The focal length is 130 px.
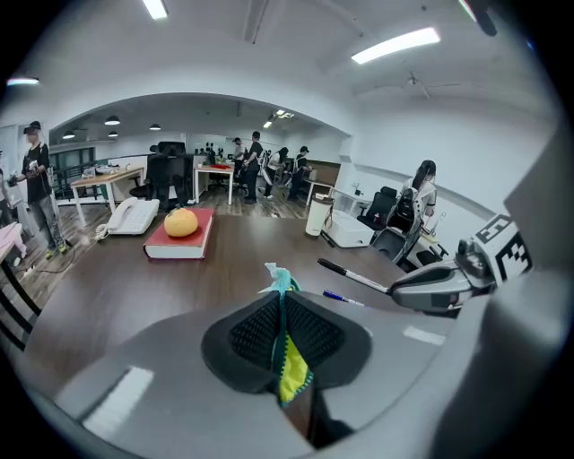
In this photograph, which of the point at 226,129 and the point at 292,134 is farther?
the point at 292,134

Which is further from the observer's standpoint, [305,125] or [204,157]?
[305,125]

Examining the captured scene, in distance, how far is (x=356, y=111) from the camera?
2.440 m

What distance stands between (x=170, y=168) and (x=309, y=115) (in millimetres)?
2684

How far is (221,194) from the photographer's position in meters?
3.337

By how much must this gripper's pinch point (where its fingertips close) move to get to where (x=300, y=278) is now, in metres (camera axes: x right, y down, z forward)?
(0.040, 0.092, 0.251)

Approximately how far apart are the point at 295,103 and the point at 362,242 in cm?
292.3

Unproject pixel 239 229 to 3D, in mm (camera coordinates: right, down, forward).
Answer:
(-181, 11, 542)

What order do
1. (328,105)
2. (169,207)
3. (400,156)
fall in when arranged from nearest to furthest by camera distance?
(169,207), (400,156), (328,105)

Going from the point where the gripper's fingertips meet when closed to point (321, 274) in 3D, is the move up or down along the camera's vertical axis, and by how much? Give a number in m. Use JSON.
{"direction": "down", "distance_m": 0.094}

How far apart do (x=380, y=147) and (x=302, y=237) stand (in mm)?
3111

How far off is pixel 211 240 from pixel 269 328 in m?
0.419

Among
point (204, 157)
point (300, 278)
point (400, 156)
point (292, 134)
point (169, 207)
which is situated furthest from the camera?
point (292, 134)

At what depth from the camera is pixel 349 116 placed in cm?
245.9

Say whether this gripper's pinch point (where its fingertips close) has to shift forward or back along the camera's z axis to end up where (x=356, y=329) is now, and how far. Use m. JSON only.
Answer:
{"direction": "back", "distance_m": 0.061}

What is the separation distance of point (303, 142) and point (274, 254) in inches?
216.63

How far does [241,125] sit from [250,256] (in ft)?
20.437

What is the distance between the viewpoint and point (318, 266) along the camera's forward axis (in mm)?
420

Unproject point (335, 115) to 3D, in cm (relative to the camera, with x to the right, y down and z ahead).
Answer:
(119.1, -250.3, 239.2)

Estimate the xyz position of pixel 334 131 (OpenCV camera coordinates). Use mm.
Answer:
(1284, -2348, 2785)

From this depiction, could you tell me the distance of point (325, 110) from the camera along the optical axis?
2294mm

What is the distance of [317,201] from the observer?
525mm

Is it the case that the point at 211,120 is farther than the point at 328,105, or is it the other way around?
the point at 211,120

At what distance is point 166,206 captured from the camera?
1.288 m

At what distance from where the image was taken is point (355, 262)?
18.75 inches

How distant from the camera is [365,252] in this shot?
1.829 feet

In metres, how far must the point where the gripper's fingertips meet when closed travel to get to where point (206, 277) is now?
0.281
